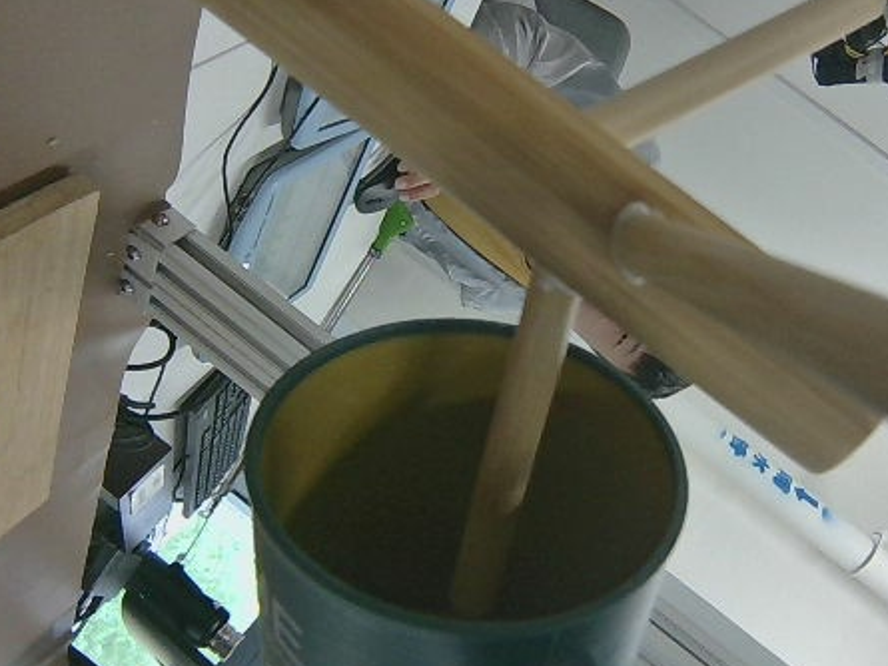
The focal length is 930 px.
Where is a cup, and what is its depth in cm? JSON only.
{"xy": [366, 439], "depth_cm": 20.0}
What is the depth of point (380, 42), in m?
0.146
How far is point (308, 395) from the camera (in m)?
0.183
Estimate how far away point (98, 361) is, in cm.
62.5
